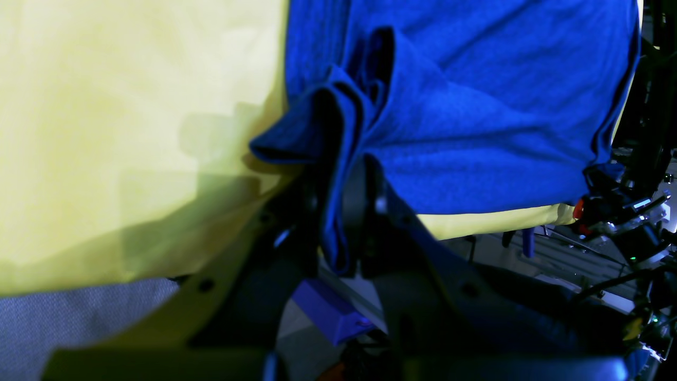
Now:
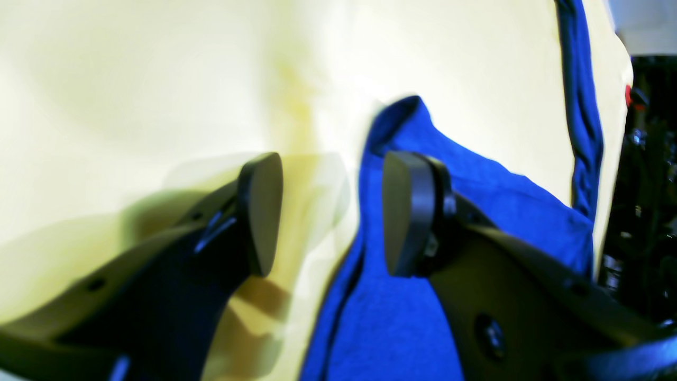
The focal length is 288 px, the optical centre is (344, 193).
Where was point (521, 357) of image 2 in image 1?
on the gripper
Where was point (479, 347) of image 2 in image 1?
on the gripper
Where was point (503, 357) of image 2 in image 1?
on the gripper
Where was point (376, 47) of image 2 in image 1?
out of view
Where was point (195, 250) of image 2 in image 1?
on the gripper
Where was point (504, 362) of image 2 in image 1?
on the gripper
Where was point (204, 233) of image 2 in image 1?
on the gripper
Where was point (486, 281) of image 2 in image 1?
on the gripper
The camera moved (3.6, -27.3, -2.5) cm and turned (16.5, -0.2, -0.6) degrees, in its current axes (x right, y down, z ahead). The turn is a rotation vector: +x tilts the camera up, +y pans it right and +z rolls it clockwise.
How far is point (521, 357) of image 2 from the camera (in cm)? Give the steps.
Match in image 1: it moves with the camera, so can't triangulate
Depth ≈ 6.1 cm
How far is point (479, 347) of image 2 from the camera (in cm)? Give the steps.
Match in image 1: it moves with the camera, so can't triangulate
Depth ≈ 7.4 cm
